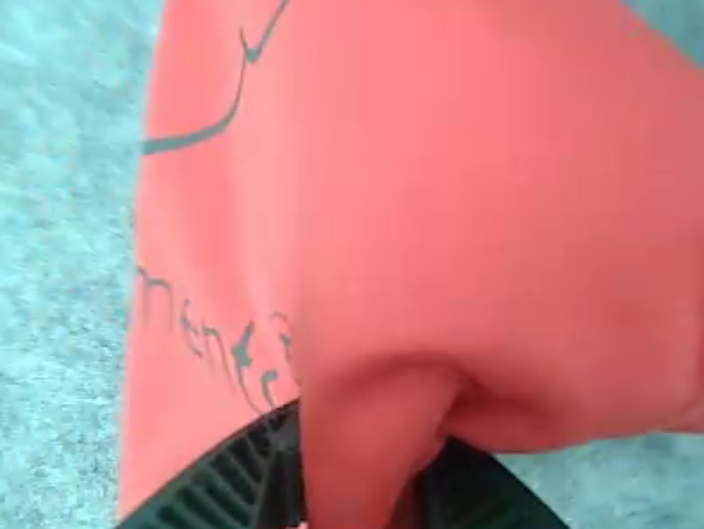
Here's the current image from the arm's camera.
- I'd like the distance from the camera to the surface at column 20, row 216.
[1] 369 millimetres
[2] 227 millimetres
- 2
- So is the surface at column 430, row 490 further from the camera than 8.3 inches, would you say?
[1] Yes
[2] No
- 2
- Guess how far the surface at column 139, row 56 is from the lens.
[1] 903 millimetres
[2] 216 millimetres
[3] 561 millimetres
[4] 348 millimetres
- 2
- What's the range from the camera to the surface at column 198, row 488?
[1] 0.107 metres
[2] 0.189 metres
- 1
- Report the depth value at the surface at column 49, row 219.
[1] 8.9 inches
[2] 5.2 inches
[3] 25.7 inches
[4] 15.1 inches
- 1
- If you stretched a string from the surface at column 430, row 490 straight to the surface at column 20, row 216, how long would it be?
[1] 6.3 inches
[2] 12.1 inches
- 1
